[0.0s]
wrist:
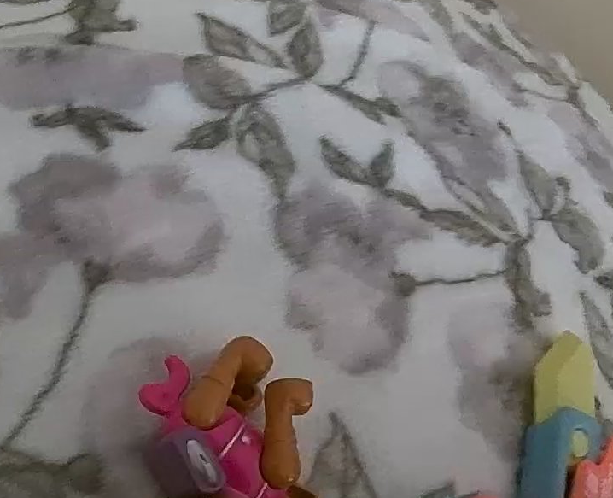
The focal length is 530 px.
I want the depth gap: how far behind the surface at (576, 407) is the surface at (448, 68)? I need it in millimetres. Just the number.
83

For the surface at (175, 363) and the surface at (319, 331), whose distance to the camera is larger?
surface at (319, 331)

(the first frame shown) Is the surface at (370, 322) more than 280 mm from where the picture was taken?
No.

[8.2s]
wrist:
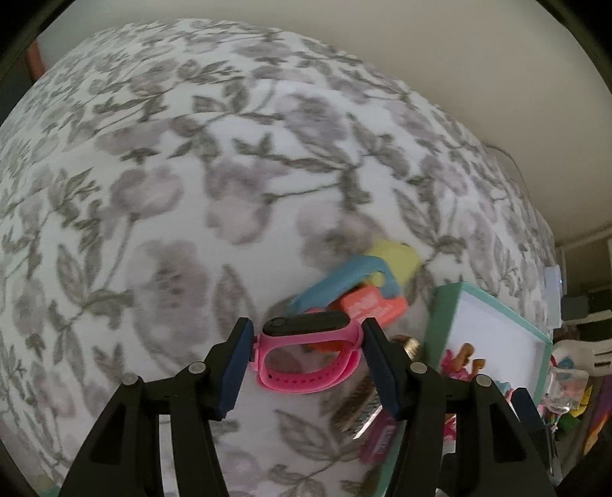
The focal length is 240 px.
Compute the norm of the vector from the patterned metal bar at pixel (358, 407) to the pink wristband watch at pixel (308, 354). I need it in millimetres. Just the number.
53

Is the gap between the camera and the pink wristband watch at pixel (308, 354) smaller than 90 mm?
No.

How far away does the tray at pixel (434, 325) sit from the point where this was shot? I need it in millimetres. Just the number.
164

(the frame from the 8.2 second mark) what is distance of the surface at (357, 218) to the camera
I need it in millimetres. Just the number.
178

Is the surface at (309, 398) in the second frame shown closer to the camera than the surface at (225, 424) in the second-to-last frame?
No.

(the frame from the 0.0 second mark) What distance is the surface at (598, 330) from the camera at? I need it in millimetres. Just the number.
231

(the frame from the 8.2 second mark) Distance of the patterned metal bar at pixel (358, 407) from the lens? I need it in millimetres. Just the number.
136

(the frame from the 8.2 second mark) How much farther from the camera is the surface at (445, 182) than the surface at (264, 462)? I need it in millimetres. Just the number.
93

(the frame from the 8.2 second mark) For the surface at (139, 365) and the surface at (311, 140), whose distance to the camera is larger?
surface at (311, 140)

